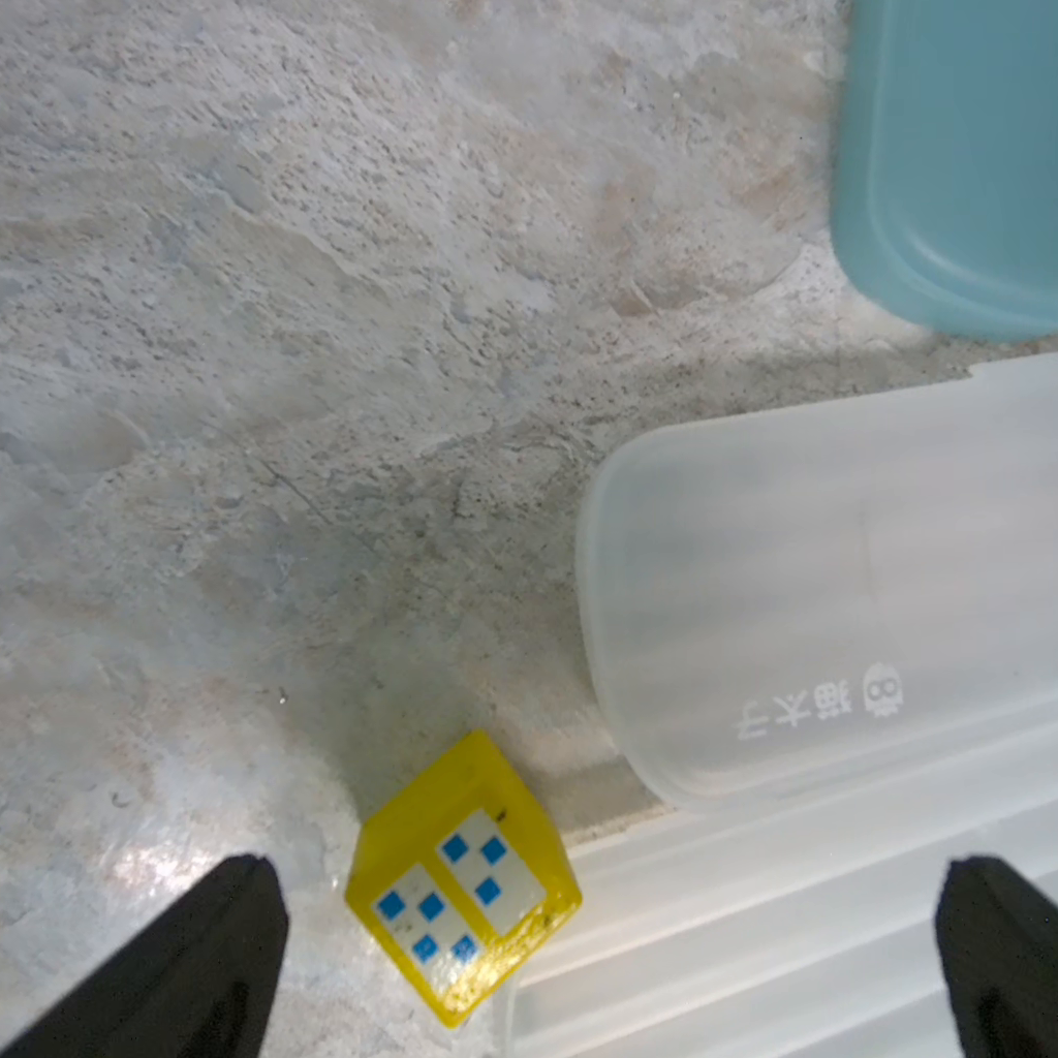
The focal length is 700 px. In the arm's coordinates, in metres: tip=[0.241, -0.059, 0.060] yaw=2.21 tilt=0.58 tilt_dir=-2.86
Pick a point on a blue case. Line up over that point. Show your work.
Blue case: at (1005, 29)
Spot straight below the gripper: (557, 763)
Error right in the image ≈ 0.103 m
Error up in the image ≈ 0.157 m
Image right, in the arm's axes = (cos(yaw), sin(yaw)) = (cos(2.21), sin(2.21)) = (-0.597, 0.803)
Image up, in the arm's axes = (-sin(yaw), cos(yaw)) = (-0.803, -0.597)
Move = error right × image right + error up × image up = 0.103 × (-0.597, 0.803) + 0.157 × (-0.803, -0.597) = (-0.188, -0.011) m
Target = tip + move = (0.241, -0.059) + (-0.188, -0.011) = (0.053, -0.070) m
Distance to move = √((-0.188)² + (-0.011)²) = 0.188 m
Lined up before moving (within 0.02 m)? 0.188 ≥ 0.02, so no
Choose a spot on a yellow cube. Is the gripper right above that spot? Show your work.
Yellow cube: at (461, 881)
Spot straight below the gripper: (557, 763)
Error right in the image ≈ -0.020 m
Error up in the image ≈ -0.008 m
Image right, in the arm's axes = (cos(yaw), sin(yaw)) = (cos(2.21), sin(2.21)) = (-0.597, 0.803)
Image up, in the arm's axes = (-sin(yaw), cos(yaw)) = (-0.803, -0.597)
Move = error right × image right + error up × image up = -0.020 × (-0.597, 0.803) + (-0.008) × (-0.803, -0.597) = (0.018, -0.011) m
Target = tip + move = (0.241, -0.059) + (0.018, -0.011) = (0.259, -0.070) m
Distance to move = √(0.018² + (-0.011)²) = 0.021 m
Lined up (within 0.02 m)? 0.021 ≥ 0.02, so no
